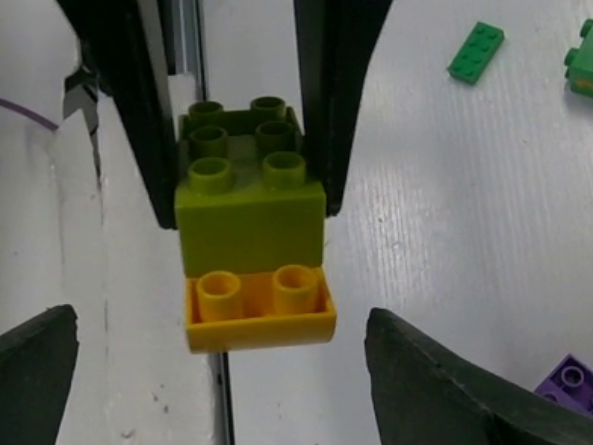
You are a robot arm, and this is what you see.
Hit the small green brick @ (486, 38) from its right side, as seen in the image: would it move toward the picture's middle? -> Yes.
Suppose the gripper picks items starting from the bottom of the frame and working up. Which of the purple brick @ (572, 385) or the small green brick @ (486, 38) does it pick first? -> The purple brick.
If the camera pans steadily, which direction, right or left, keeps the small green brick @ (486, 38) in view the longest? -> Right.
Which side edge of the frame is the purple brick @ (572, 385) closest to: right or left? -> Right.
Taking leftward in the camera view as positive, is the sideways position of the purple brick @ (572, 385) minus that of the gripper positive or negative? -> Negative.
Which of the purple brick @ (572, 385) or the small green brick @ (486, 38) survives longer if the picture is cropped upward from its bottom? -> The small green brick.
